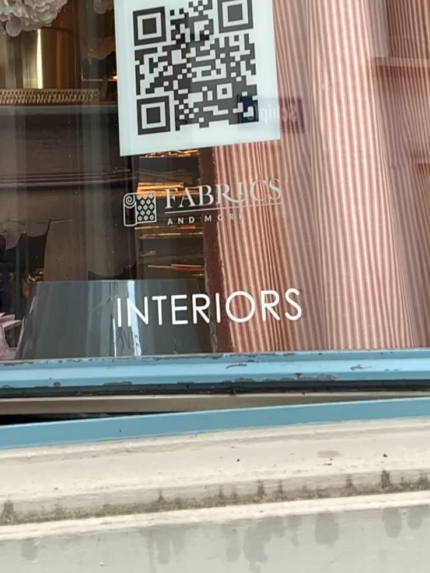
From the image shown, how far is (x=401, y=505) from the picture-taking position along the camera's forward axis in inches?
27.8

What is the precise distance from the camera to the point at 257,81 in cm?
108

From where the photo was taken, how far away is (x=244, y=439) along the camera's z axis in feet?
2.60

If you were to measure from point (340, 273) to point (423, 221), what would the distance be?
0.40 feet

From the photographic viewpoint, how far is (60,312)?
1.21 meters

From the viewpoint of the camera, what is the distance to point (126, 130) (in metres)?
1.15

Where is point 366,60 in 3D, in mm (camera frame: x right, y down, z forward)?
(190, -282, 1139)

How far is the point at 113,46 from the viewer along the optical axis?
116cm

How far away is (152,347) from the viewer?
120cm

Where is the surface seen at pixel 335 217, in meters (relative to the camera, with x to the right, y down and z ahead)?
(0.15, -0.09, 1.17)

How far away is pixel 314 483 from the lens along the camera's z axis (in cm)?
72

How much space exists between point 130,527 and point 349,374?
380 millimetres

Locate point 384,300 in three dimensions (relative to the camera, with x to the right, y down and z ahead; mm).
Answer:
(208, 16, 1156)

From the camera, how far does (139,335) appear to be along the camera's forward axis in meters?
1.20
